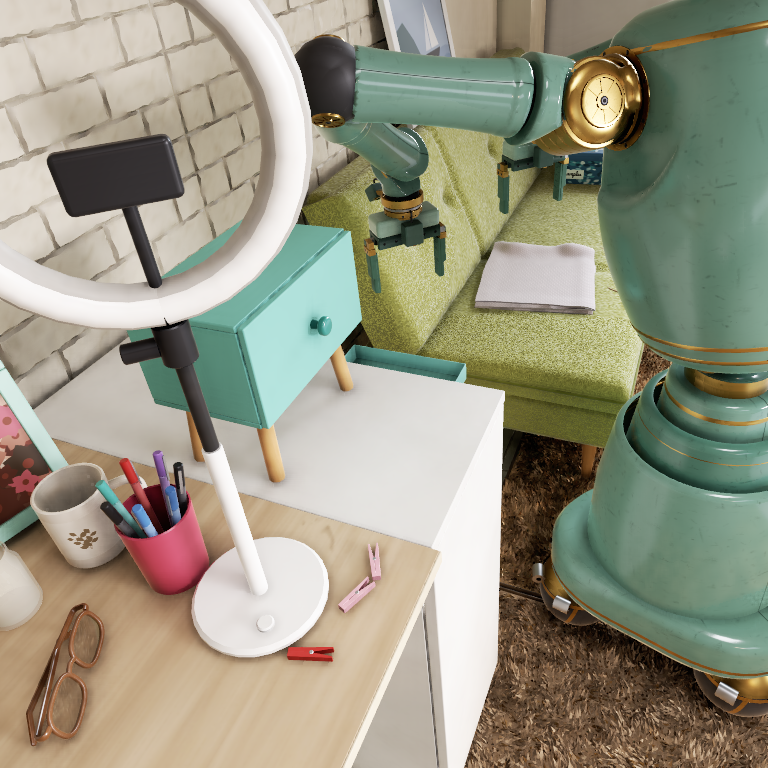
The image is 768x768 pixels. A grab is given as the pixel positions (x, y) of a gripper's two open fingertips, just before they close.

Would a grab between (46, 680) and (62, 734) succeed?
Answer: No

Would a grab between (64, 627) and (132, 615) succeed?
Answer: No

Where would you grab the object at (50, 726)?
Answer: [[40, 673], [101, 669]]

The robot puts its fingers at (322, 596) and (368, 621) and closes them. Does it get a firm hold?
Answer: No

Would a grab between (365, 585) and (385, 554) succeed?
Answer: No

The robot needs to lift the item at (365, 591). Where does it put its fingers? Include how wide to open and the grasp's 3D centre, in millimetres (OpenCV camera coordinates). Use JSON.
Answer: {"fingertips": [[355, 580], [384, 588]], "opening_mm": 33, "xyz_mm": [-15, 211, 680]}

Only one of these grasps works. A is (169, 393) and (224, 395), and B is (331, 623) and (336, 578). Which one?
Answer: A

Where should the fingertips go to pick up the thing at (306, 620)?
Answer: [[172, 403], [216, 390]]

